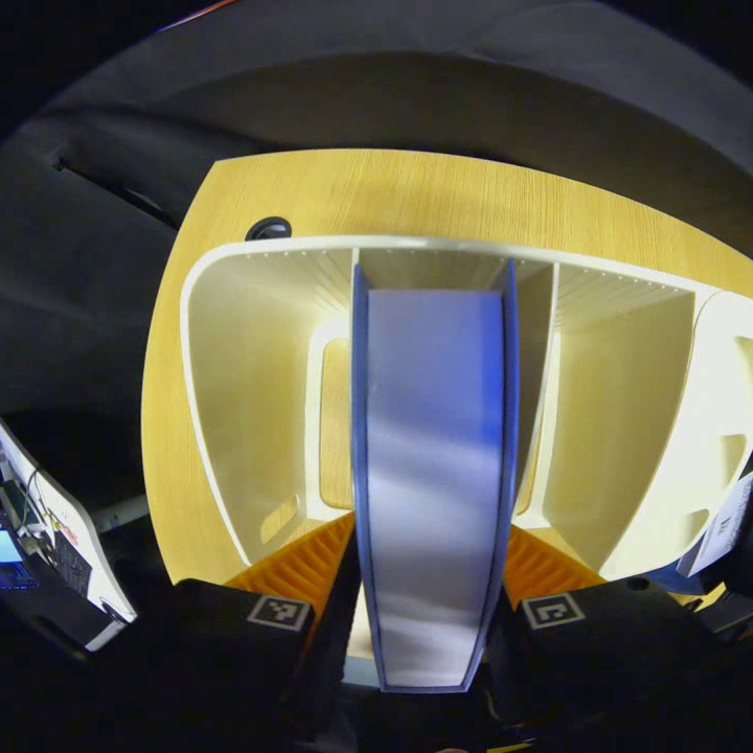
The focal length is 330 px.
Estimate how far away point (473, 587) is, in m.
0.09
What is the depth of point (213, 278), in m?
0.12
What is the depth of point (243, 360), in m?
0.18
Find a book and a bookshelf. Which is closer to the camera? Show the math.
Book: pixel (431, 460), depth ≈ 8.9 cm
Bookshelf: pixel (248, 397), depth ≈ 18.8 cm
Comparison: 8.9 < 18.8
Closer: book
